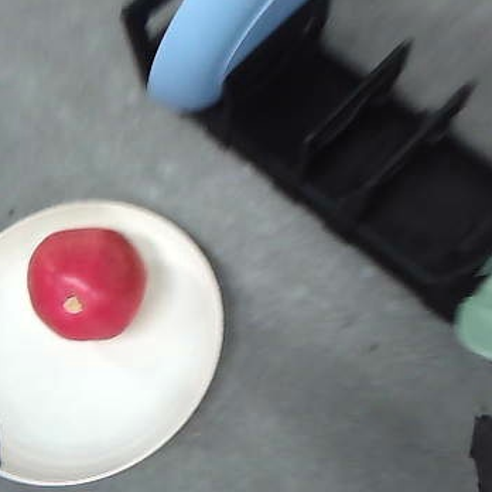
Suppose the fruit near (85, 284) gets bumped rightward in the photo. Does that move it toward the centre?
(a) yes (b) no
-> (a)
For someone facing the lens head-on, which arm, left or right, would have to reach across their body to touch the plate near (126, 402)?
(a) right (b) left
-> (b)
